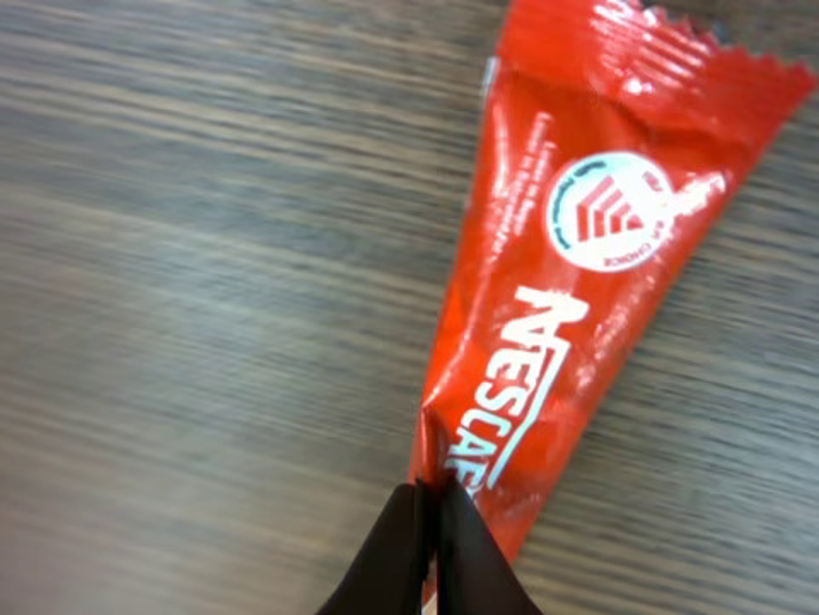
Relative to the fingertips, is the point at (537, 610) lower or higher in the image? lower
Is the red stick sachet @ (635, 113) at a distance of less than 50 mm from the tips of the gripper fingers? no
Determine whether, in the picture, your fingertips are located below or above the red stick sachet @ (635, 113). below
